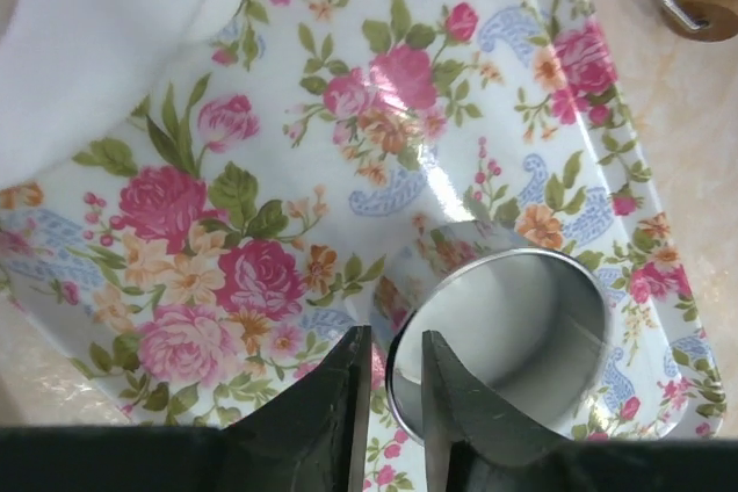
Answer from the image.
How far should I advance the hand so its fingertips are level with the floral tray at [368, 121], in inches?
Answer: The floral tray at [368, 121] is 3.0 inches ahead.
